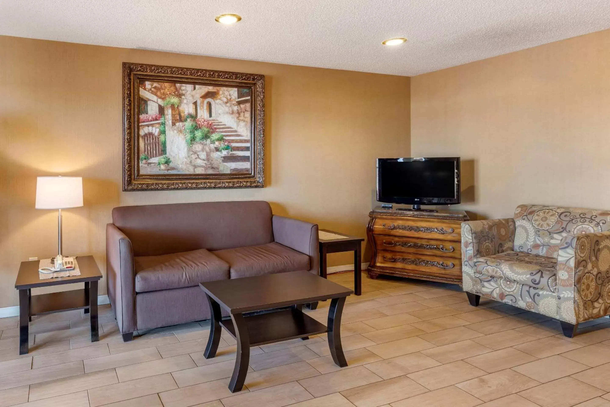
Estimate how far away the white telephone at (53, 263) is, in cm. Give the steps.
Opposite edges: (39, 265), (74, 260)
Physical size across the line of sight ≈ 25.2 cm
Size in pixels = sqrt((74 - 39)^2 + (265 - 260)^2) = 35 px
Focal length ≈ 460 px
Distance from the camera = focal length * physical size / size in pixels = 460 * 25.2 / 35 = 331.2 cm
